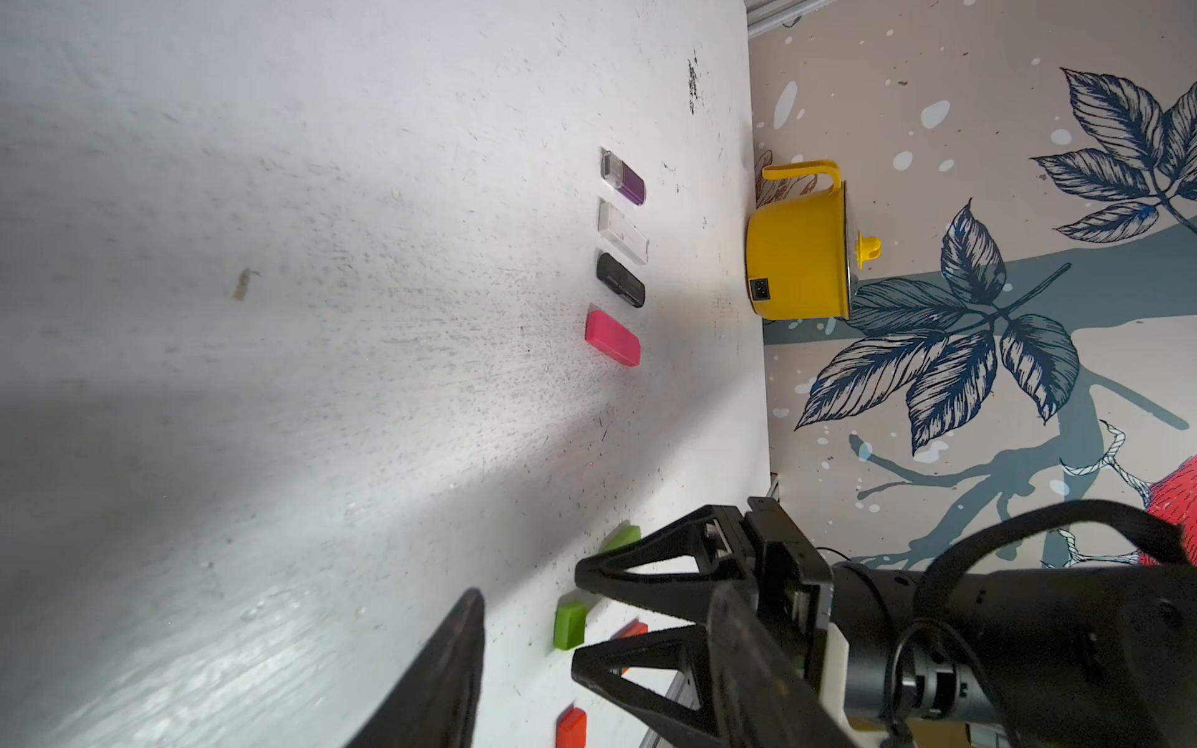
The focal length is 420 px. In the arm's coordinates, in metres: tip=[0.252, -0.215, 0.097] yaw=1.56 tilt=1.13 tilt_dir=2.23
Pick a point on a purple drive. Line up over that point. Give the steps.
Purple drive: pixel (621, 177)
Where the gripper would land: (378, 547)
Gap right in the picture ≈ 0.143 m
Gap up in the picture ≈ 0.187 m
Picture right, in the arm's axes = (cos(yaw), sin(yaw)) = (cos(1.56), sin(1.56)) = (0.011, 1.000)
Picture up, in the arm's axes = (-sin(yaw), cos(yaw)) = (-1.000, 0.011)
Move = gap right * picture right + gap up * picture up = 0.143 * (0.011, 1.000) + 0.187 * (-1.000, 0.011) = (-0.185, 0.145) m
Target = tip + move = (0.252, -0.215) + (-0.185, 0.145) = (0.067, -0.070) m
Distance to move = sqrt((-0.185)^2 + 0.145^2) = 0.235 m
Lined up before moving (within 0.02 m)? 0.235 >= 0.02, so no
